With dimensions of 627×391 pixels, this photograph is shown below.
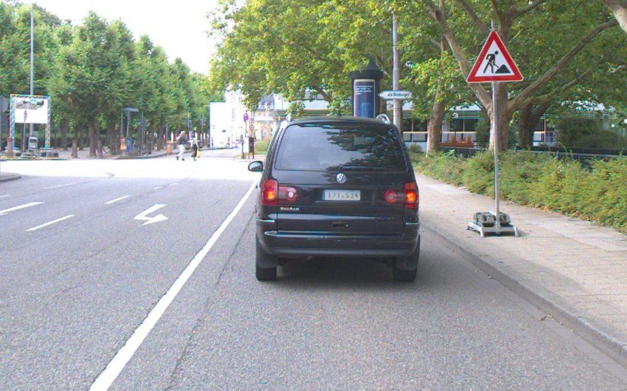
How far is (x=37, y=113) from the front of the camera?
197ft

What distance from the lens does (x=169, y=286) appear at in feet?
30.7

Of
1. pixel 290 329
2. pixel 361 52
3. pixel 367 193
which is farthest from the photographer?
pixel 361 52

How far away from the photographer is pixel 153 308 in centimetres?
813

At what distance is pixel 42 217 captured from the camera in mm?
16917

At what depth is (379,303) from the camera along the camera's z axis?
8.60 metres

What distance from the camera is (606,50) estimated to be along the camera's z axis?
27.4 meters

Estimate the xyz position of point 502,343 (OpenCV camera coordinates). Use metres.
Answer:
(1.43, 1.07, 7.03)

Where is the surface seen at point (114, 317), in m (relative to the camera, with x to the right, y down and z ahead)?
(-1.65, 0.96, 7.69)

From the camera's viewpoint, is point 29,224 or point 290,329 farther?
point 29,224

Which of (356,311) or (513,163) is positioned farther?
(513,163)

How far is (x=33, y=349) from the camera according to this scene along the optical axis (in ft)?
21.6

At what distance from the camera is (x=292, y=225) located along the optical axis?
8.85 metres

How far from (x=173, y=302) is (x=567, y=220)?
881 cm

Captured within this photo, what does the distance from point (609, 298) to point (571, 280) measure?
1049 mm

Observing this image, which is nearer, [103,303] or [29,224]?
[103,303]

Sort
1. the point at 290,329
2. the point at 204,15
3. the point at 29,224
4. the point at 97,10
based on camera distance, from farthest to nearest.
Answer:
the point at 97,10 → the point at 204,15 → the point at 29,224 → the point at 290,329

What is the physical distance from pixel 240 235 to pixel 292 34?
2882 cm

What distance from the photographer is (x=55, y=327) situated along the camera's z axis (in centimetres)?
724

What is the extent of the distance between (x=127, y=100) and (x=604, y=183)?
58231mm

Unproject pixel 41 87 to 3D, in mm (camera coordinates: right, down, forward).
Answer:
(-20621, -7851, 69326)

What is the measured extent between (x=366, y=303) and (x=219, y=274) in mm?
2283

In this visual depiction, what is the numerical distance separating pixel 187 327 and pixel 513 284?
388cm
